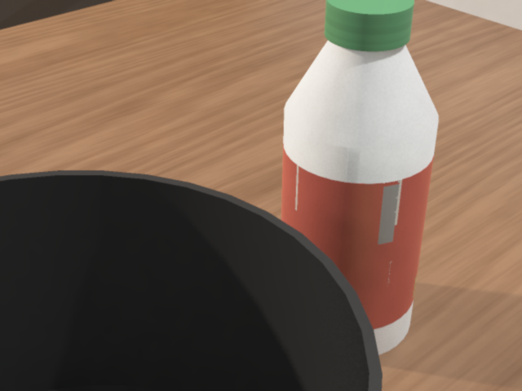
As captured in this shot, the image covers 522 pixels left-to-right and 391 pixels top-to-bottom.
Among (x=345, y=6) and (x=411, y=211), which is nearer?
(x=345, y=6)

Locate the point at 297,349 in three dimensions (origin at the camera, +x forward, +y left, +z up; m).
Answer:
(0.247, -0.011, -0.047)

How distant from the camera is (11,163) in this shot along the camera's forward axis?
460mm

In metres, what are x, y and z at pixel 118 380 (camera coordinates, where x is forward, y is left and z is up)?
(0.305, 0.054, -0.070)

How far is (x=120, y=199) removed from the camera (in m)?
0.263

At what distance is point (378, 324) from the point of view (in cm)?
32.1

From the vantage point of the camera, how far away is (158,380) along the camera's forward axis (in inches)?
11.88

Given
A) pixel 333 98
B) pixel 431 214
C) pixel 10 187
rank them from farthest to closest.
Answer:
pixel 431 214 > pixel 333 98 > pixel 10 187

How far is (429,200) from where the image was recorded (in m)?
0.430

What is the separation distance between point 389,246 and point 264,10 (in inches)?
16.41

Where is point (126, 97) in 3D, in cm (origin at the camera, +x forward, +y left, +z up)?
(53.4, 8.9, 6.5)

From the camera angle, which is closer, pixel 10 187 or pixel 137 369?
pixel 10 187

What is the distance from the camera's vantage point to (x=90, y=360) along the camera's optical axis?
30.0 centimetres

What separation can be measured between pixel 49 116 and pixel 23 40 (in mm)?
137

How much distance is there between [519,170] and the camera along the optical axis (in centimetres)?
45.8

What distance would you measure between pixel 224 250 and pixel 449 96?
324 millimetres

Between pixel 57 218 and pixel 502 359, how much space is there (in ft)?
0.610

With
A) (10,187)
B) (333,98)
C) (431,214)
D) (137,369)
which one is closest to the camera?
(10,187)

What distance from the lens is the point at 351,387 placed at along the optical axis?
0.692 ft

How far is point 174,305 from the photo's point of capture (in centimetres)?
28.0

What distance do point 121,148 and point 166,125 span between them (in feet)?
0.127
